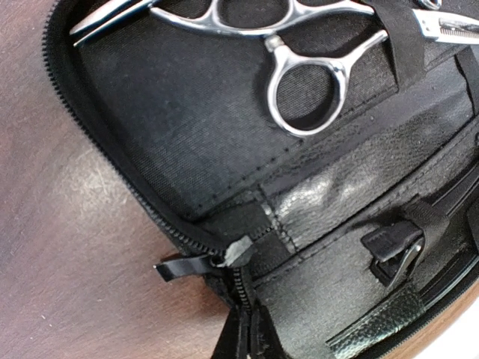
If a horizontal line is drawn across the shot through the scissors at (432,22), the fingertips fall below it.
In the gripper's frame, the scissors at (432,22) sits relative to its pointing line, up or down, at 11.9 centimetres up.
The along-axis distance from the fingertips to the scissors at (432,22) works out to 2.5 centimetres.
